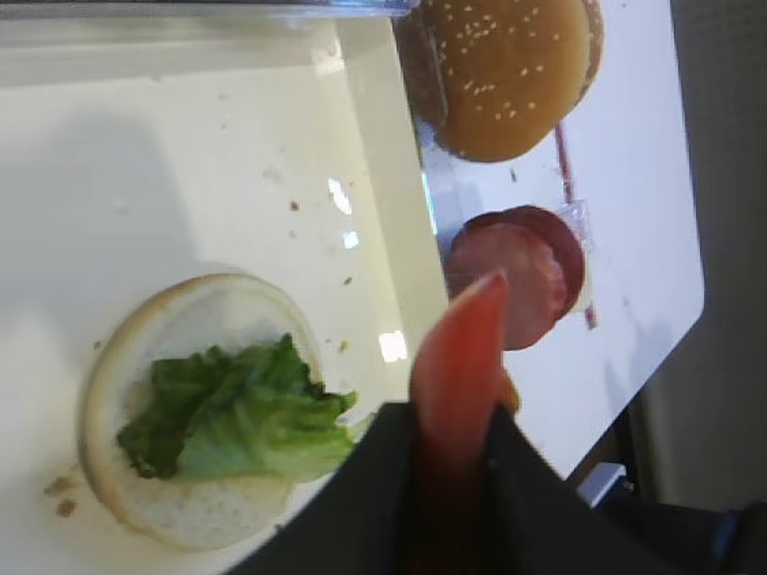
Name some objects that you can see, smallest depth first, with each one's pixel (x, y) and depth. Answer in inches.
1. green lettuce leaf: [212, 414], 8.0 in
2. sesame burger bun: [234, 313], 9.0 in
3. sesame burger bun: [492, 79], 11.1 in
4. red meat slice: [542, 260], 11.8 in
5. white tray: [626, 142], 21.5 in

